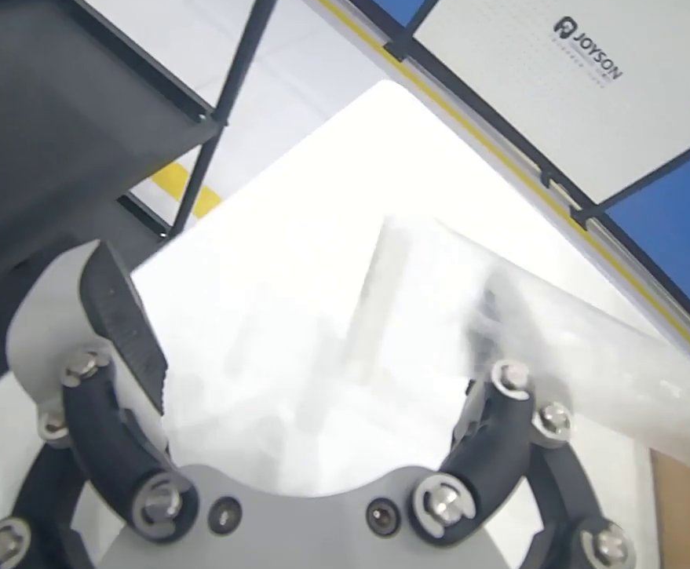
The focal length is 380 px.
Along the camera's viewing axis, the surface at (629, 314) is 17 inches out.
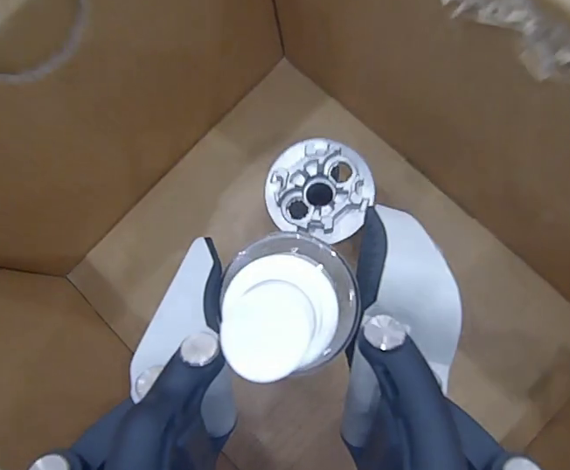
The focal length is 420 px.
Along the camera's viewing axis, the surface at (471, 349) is 10 inches out.
